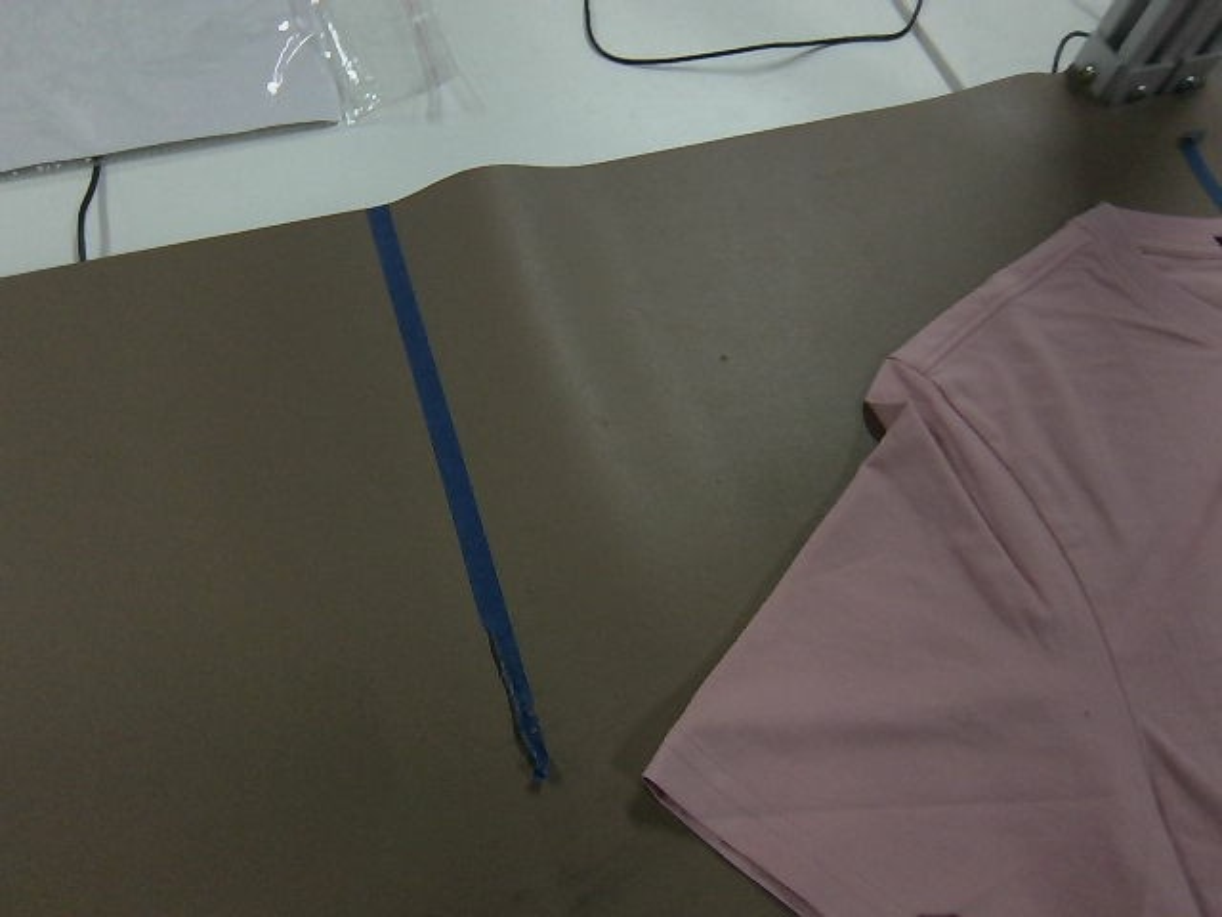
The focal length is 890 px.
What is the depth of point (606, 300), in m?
0.39
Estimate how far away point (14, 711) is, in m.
0.30
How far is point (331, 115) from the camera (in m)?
0.56
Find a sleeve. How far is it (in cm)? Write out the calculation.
Location: (905, 746)
Endpoints: (773, 593), (1122, 799)
Apparent size = √((1122 - 773)² + (799 - 593)²) = 405 px
True size ≈ 13.7 cm
Distance from the camera = focal length · true size / apparent size = 890 · 13.7 / 405 = 30.1 cm
